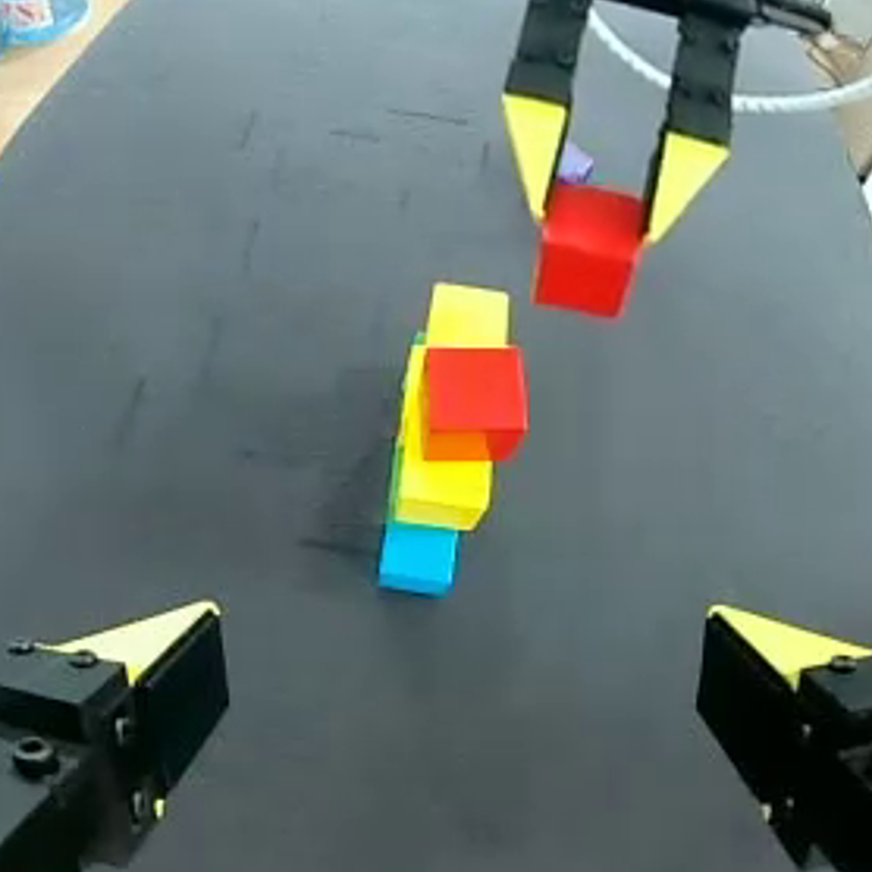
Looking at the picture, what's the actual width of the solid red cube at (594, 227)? 1.2 in
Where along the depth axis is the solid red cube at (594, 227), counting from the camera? 8.0 in
